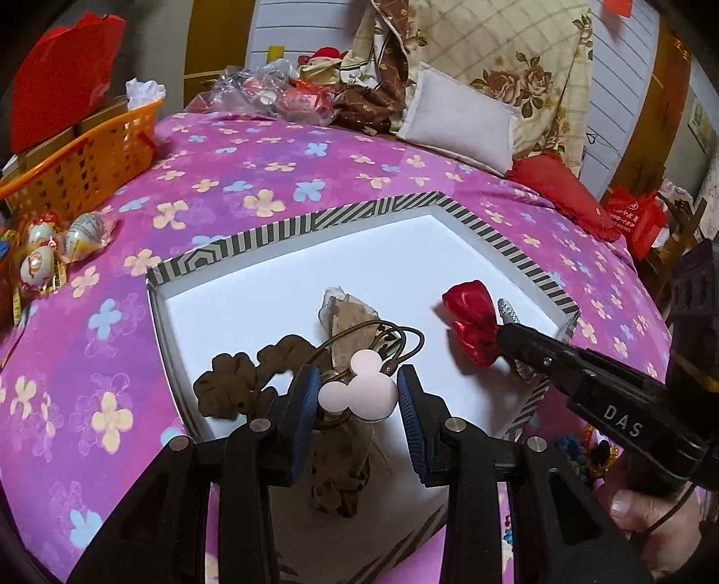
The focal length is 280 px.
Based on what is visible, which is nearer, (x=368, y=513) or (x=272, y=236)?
(x=368, y=513)

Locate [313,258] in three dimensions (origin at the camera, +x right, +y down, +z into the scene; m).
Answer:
(-0.041, -0.039, 0.245)

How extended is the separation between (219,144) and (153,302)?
16.58 inches

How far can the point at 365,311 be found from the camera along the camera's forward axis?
17.3 centimetres

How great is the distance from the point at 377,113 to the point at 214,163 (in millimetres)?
567

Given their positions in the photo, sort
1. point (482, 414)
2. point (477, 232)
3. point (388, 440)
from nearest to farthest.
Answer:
point (388, 440) < point (482, 414) < point (477, 232)

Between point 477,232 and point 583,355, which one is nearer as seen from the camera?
point 583,355

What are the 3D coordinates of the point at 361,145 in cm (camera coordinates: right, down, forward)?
(0.3, -33.1, 52.1)

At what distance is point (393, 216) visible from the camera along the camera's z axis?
0.303 meters

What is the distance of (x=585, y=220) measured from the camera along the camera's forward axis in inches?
22.46

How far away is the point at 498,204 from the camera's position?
464 mm

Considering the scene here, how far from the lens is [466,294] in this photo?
0.658ft

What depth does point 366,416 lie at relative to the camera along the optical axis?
0.375 ft

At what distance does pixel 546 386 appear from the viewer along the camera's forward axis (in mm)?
156

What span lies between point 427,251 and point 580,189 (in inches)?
30.03

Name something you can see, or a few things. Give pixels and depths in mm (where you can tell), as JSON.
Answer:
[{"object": "fabric bow", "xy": [346, 315], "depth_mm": 168}, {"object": "mouse-head hair tie", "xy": [360, 393]}, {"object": "scrunchie", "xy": [238, 382], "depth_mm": 137}, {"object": "basket", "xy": [86, 157]}, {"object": "shallow tray", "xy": [288, 232], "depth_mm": 226}, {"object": "satin bow", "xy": [472, 321], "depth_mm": 197}]

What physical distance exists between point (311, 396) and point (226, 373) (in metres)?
0.066

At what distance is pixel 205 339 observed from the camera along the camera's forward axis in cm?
17.1
